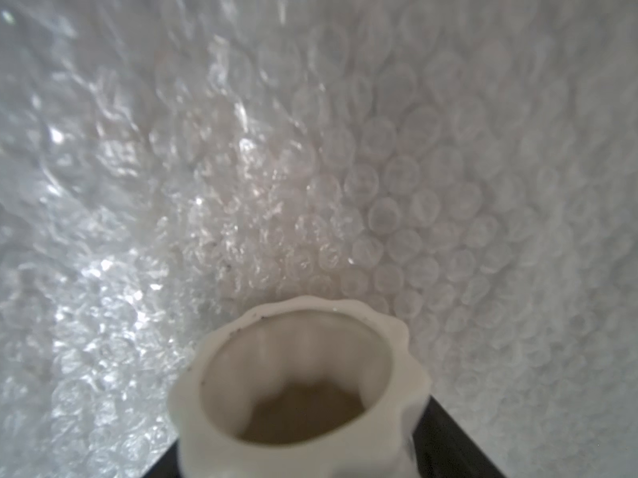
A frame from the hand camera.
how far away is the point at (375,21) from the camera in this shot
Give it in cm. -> 6.8
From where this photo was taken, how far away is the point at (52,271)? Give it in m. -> 0.073
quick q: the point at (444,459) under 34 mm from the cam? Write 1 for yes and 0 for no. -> 0
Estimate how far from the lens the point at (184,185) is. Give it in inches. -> 2.8
